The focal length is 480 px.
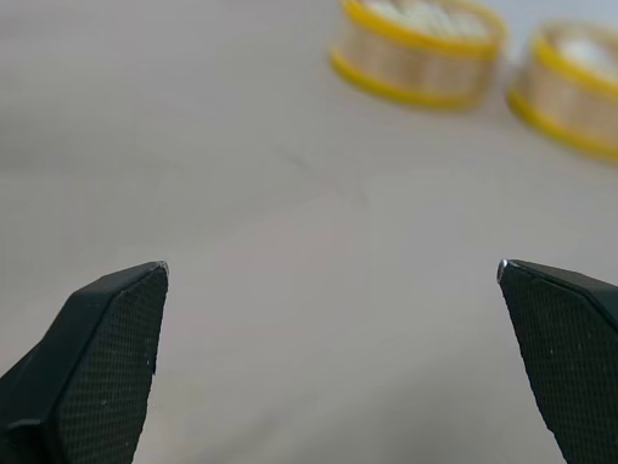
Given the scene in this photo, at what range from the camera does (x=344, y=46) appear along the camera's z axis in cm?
44.4

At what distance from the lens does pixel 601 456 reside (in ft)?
0.235

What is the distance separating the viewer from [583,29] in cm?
47.2

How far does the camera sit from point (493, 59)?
1.507ft

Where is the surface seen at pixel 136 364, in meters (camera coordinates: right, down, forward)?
(-0.029, 0.023, 0.081)

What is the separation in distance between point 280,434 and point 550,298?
0.340 ft

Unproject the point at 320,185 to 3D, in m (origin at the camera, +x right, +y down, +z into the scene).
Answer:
(0.007, -0.030, 0.316)

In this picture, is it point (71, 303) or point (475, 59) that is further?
point (475, 59)

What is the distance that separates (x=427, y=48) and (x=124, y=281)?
1.305ft

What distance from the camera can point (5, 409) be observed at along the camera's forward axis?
0.181 feet

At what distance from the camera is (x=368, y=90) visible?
0.444m

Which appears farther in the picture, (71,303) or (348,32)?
(348,32)

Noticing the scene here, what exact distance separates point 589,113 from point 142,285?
1.472 ft

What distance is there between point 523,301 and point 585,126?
15.94 inches

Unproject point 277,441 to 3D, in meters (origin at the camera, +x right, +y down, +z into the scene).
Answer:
(-0.010, 0.067, 0.155)

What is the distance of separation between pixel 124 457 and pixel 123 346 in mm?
18

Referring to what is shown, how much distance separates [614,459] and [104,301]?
77 millimetres

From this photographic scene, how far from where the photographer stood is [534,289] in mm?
90

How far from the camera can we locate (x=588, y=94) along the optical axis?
41.4 centimetres

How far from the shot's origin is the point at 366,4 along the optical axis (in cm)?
47.2
